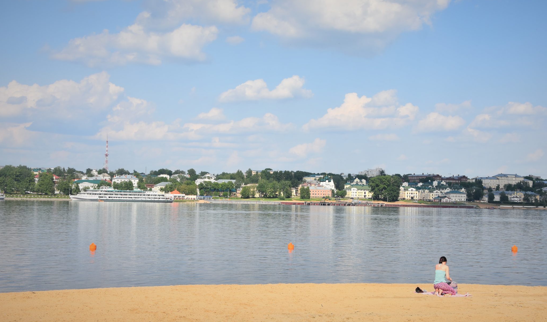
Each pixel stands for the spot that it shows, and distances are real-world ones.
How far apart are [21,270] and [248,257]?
12.2 m

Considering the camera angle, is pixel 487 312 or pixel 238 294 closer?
pixel 487 312

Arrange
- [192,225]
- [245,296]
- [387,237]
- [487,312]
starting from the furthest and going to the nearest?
1. [192,225]
2. [387,237]
3. [245,296]
4. [487,312]

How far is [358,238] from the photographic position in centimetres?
4630

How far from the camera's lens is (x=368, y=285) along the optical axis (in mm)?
19099

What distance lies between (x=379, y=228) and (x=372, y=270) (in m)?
36.6

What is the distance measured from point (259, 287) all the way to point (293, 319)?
578 centimetres

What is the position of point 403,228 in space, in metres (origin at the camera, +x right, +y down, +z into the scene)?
(16.55, 8.61, 61.92)

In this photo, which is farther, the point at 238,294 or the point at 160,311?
the point at 238,294

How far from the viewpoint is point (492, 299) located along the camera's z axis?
1576 cm

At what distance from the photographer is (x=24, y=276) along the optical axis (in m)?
22.2

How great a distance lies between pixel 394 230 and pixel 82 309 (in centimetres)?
4792

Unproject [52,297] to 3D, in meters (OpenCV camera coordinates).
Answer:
(-6.93, 4.32, 15.87)

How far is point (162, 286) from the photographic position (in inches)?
757

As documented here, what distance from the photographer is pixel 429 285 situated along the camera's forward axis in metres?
19.5

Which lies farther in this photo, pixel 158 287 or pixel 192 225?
pixel 192 225

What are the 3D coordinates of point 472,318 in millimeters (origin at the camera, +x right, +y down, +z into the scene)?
(5291, 4208, 12896)

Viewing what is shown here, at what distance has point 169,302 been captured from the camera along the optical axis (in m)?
15.2

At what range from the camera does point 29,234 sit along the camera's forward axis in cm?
4239

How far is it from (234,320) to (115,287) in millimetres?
8475

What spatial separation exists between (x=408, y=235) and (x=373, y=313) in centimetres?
3888

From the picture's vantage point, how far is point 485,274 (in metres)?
24.5

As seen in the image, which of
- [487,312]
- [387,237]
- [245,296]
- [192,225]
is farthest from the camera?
[192,225]
